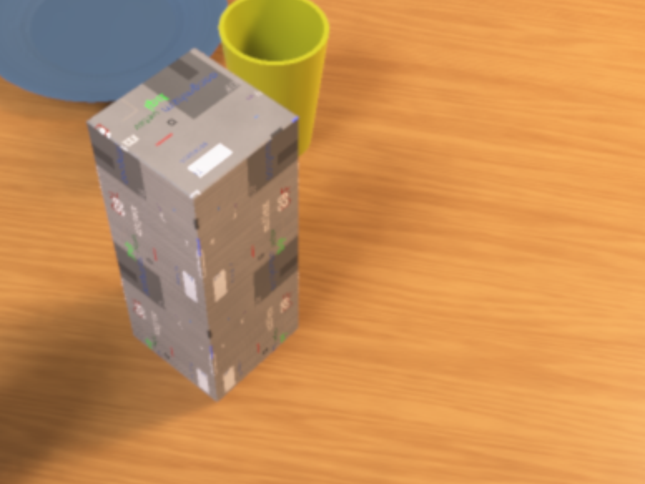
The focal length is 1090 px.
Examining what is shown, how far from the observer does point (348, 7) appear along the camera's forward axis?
861 mm

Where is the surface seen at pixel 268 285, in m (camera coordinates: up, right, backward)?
(-0.024, -0.030, -0.607)

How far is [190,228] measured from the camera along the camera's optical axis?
519 mm

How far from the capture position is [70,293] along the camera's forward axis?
688 millimetres

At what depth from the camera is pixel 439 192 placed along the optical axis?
2.448ft

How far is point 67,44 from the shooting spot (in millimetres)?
821

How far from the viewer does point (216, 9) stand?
0.834 m

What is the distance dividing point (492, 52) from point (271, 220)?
0.337m

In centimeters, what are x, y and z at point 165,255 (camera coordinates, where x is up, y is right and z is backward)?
(-0.7, -7.9, -55.9)

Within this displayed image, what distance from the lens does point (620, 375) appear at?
658 millimetres

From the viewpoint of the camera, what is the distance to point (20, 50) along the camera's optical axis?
0.807 metres

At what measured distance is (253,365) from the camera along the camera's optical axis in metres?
0.652

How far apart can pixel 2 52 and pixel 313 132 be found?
8.97 inches

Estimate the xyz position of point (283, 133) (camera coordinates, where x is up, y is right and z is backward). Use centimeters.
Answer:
(5.1, -1.8, -52.8)
